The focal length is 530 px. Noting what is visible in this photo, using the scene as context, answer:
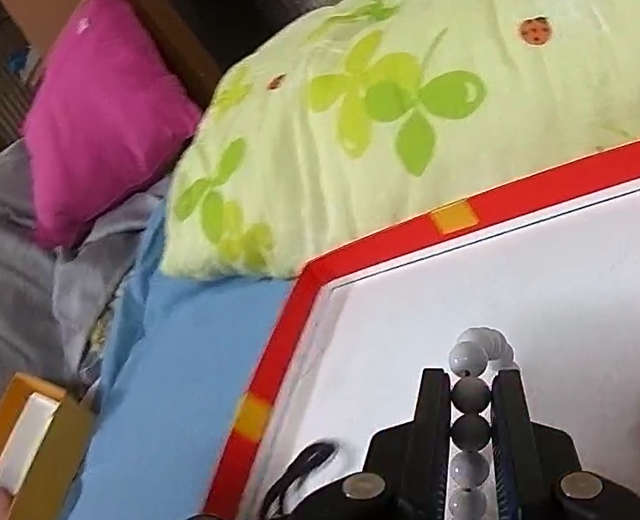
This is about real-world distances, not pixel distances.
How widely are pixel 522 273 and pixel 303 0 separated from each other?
0.882m

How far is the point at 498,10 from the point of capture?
11.18 inches

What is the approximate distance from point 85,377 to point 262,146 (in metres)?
0.462

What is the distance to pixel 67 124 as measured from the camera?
0.811 meters

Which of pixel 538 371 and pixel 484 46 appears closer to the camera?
pixel 538 371

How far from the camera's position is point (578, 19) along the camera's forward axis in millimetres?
242

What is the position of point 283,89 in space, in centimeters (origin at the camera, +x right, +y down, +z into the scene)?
(-3.6, -14.2, 43.2)

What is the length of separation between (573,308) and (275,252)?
0.827 ft

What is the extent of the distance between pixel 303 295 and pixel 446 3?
0.746 feet

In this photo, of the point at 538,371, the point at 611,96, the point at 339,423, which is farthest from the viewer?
the point at 339,423

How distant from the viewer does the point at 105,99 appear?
784 millimetres

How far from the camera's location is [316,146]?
1.277 feet

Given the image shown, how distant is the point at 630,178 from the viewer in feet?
0.775

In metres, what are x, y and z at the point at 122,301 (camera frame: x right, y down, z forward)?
(-0.273, 0.056, 0.683)

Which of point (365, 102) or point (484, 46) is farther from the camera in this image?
point (365, 102)

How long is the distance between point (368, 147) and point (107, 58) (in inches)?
25.14

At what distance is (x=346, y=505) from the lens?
0.074 metres

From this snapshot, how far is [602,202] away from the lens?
25.0cm

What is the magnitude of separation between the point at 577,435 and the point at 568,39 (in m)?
0.208

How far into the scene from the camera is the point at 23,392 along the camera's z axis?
0.660 m

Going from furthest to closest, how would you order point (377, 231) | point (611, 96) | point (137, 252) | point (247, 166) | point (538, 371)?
point (137, 252), point (247, 166), point (377, 231), point (611, 96), point (538, 371)

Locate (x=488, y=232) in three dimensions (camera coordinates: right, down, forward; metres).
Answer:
(0.099, -0.016, 0.300)
